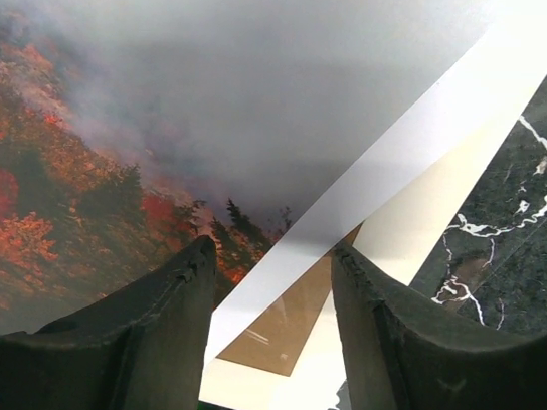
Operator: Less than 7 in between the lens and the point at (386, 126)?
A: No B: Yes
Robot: B
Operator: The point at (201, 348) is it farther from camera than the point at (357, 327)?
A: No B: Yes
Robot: B
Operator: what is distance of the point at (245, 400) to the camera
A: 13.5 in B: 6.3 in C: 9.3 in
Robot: C
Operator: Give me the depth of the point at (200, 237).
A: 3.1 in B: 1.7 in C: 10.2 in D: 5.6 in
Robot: D
